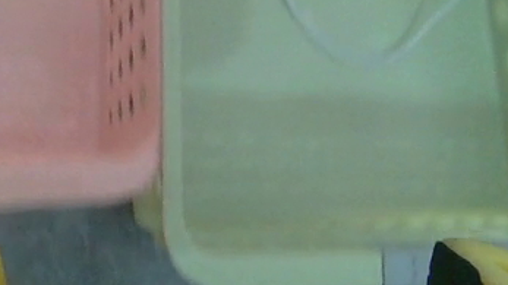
The jaws are nearer to one of the pink basket @ (35, 181) and the green basket @ (328, 196), namely the pink basket.
